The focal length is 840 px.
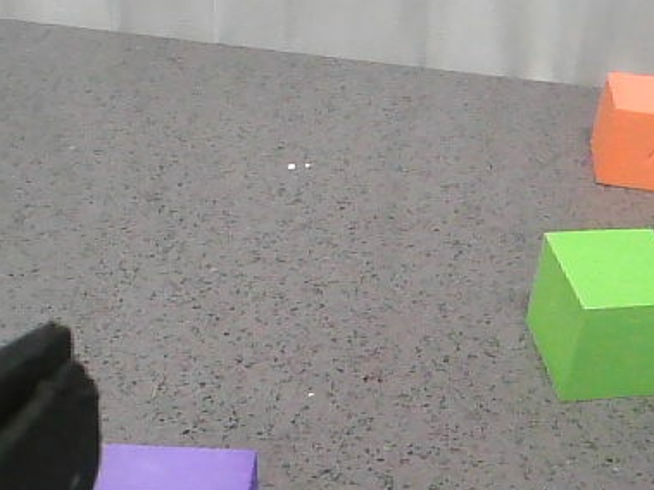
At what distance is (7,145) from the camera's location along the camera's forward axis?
0.59 m

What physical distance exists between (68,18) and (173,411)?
18.25 inches

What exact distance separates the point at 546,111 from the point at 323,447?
37.8cm

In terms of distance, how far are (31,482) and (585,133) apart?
603 millimetres

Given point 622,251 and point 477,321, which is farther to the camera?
point 477,321

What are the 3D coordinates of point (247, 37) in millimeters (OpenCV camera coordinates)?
(-68, -179, 732)

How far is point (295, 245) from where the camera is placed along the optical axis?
513mm

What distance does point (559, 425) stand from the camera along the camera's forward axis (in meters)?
0.41

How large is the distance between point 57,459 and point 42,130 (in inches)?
21.88

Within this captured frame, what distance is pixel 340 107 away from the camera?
0.66 m

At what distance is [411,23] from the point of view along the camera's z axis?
70.1 centimetres

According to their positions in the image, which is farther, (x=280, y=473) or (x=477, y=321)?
(x=477, y=321)

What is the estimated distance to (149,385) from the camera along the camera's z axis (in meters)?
0.42

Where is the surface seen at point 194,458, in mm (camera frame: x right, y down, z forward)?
(-47, 76, 316)

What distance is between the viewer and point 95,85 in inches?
26.35

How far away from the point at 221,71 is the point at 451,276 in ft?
0.99

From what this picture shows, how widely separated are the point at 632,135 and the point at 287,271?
250mm

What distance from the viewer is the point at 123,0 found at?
0.73 metres

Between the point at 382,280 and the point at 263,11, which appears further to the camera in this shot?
the point at 263,11

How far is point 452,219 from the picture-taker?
0.54 meters

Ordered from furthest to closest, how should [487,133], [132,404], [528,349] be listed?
[487,133] > [528,349] > [132,404]

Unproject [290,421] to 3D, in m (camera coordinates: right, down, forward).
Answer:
(-0.017, 0.083, 0.407)

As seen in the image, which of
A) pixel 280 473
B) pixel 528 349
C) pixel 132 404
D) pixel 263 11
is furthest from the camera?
pixel 263 11
